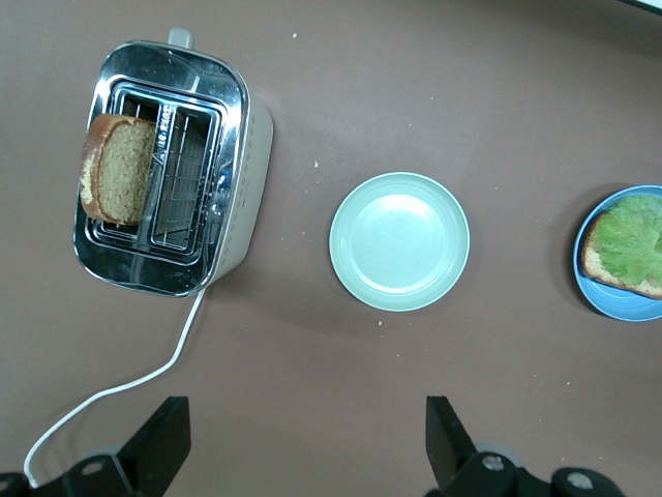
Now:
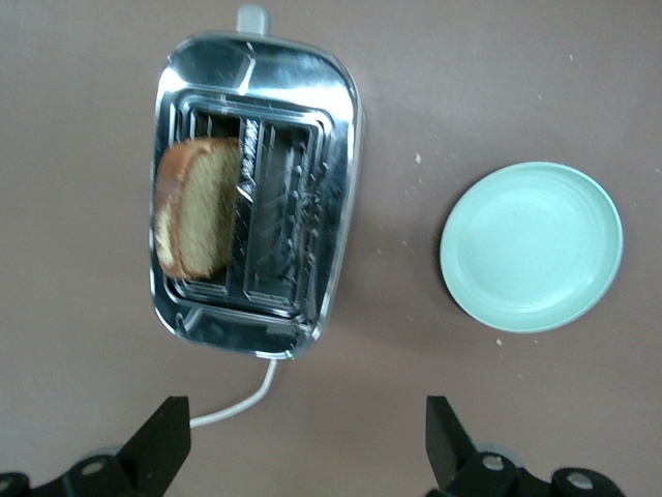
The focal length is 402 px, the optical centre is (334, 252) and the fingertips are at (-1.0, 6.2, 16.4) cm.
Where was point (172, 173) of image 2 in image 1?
[99, 133]
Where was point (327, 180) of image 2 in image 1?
[221, 154]
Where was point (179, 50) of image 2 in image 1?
[117, 50]
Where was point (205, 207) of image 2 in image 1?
[125, 168]
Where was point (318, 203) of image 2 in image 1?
[213, 172]
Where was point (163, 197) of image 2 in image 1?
[90, 149]
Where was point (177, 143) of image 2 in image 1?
[107, 114]
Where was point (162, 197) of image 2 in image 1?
[89, 149]
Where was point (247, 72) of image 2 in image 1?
[167, 71]
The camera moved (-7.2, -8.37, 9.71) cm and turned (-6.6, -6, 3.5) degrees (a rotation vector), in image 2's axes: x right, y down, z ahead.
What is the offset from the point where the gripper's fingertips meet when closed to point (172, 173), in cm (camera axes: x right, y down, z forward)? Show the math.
Same point in image 1: (99, 133)
Lens distortion: small
Without the rotation = (99, 133) rotated by (6.6, 6, -3.5) degrees = (137, 102)
Disparity in y = 102 − 173 = -71 px
Pixels from centre = 102 − 252 = -150 px
Depth = (focal length × move down − pixels from centre × move ahead) ÷ disparity = (402 × (-8.37) − (-150) × 9.71) ÷ (-71) = (-3364.74 − (-1456.5)) ÷ (-71) = -1908.24 ÷ (-71) = 26.9 cm
Right of the camera = (x − centre x) × depth ÷ focal length = (172 − 334) × 26.9 ÷ 402 = -10.8 cm
Down from the camera = (y − centre y) × depth ÷ focal length = (173 − 252) × 26.9 ÷ 402 = -5.3 cm
Offset = (right, down, depth) − fingertips = (-10.8, -5.3, 26.9) − (-1.0, 6.2, 16.4) = (-9.8, -11.5, 10.5) cm
Between the fingers? no
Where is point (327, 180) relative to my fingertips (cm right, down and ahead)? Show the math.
Same point in image 1: (221, 154)
Lens distortion: small
Without the rotation = (221, 154) rotated by (6.6, 6, -3.5) degrees = (255, 112)
Disparity in x = 255 − 327 = -72 px
Pixels from centre = 255 − 334 = -79 px
Depth = (focal length × move right − pixels from centre × move ahead) ÷ disparity = (402 × (-7.2) − (-79) × 9.71) ÷ (-72) = (-2894.4 − (-767.09)) ÷ (-72) = -2127.31 ÷ (-72) = 29.5 cm
Right of the camera = (x − centre x) × depth ÷ focal length = (327 − 334) × 29.5 ÷ 402 = -0.5 cm
Down from the camera = (y − centre y) × depth ÷ focal length = (180 − 252) × 29.5 ÷ 402 = -5.3 cm
Offset = (right, down, depth) − fingertips = (-0.5, -5.3, 29.5) − (-1.0, 6.2, 16.4) = (0.5, -11.5, 13.1) cm
Between the fingers? no
